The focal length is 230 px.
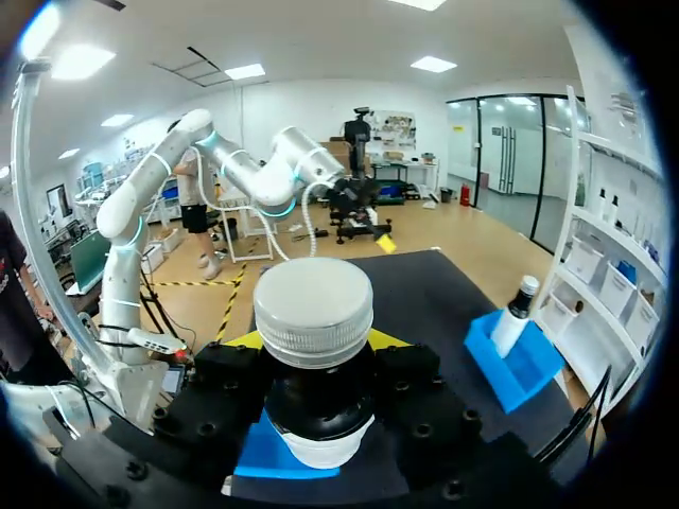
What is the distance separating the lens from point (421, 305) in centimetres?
55.8

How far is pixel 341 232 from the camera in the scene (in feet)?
8.65

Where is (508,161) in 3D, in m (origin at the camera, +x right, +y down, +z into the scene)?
(3.089, -1.474, 2.669)

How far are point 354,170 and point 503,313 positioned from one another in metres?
2.40

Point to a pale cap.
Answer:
(315, 312)

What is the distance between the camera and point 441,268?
2.336 ft

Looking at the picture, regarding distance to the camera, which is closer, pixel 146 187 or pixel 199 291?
pixel 146 187

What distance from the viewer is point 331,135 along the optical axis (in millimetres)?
3948

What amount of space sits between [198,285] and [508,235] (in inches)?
162.35

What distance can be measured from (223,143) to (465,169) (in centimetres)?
480.5

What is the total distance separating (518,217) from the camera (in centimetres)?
272.1

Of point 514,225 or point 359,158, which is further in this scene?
point 514,225

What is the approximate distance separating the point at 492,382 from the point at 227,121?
4.77 metres

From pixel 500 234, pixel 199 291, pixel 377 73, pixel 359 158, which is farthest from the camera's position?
pixel 377 73

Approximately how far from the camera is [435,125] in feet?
13.15

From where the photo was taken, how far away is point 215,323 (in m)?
1.49

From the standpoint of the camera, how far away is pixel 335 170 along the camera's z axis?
0.48m

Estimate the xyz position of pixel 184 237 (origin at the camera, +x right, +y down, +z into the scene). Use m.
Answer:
(-2.222, -0.174, 2.987)
